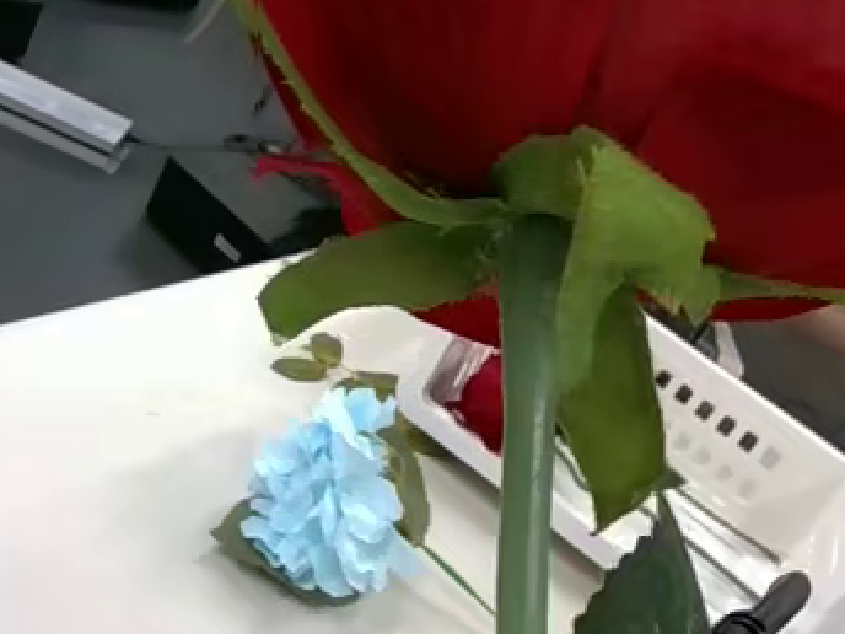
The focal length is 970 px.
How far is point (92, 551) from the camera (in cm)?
50.0
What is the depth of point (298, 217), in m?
2.396
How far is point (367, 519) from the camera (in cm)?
52.5
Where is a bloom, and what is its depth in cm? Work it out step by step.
Location: (325, 504)
Edge pixels: (310, 415), (336, 595)
Size in pixels = √((336 - 310)² + (595 - 415)²) = 182 px
True size ≈ 10.5 cm
Depth = focal length · true size / size in pixels = 970 · 10.5 / 182 = 56.0 cm
